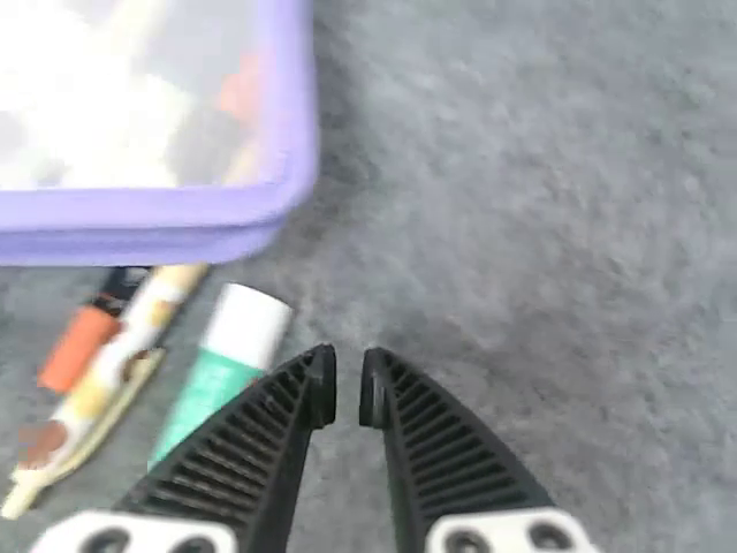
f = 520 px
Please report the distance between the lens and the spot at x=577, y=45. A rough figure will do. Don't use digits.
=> Twenty-three centimetres
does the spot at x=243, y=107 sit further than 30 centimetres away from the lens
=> No
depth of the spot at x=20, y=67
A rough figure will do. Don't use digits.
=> Eighteen centimetres
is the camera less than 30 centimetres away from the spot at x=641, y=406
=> Yes
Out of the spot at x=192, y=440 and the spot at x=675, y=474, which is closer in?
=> The spot at x=192, y=440
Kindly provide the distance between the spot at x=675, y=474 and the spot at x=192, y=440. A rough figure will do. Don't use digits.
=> Eighteen centimetres
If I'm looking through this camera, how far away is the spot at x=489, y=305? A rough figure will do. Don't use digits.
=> Nineteen centimetres
